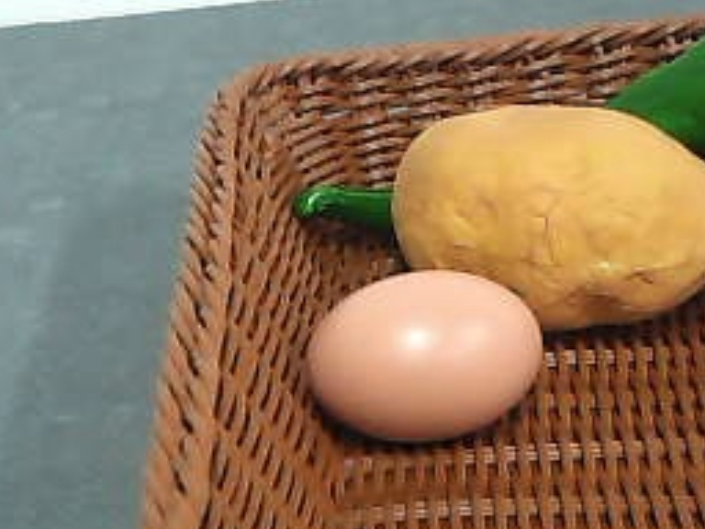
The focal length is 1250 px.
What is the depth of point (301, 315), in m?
0.359
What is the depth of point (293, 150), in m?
0.428
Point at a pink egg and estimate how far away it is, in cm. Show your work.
Position in the image: (428, 354)
Endpoints: (308, 370), (540, 341)
Apparent span = √((540 - 308)² + (370 - 341)²) = 234 px
True span ≈ 5.9 cm
Depth = focal length · true span / apparent span = 1250 · 5.9 / 234 = 31.5 cm
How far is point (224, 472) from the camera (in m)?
0.256
